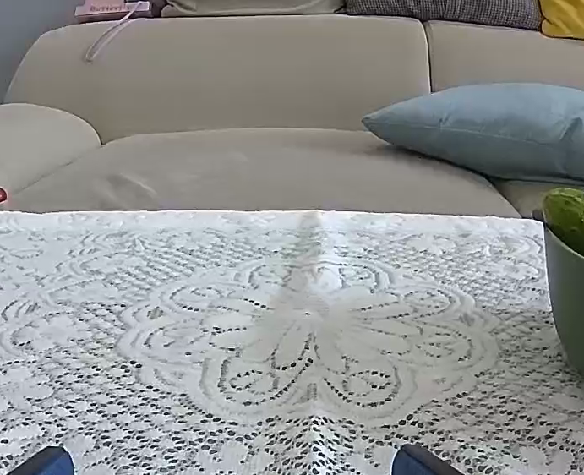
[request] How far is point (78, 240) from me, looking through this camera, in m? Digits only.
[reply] 0.594
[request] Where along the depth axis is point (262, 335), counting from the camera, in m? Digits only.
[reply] 0.396
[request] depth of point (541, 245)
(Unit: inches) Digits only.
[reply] 23.4
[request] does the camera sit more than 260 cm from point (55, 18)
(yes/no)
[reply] no
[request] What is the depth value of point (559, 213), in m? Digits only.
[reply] 0.345
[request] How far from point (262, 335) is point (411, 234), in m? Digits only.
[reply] 0.269
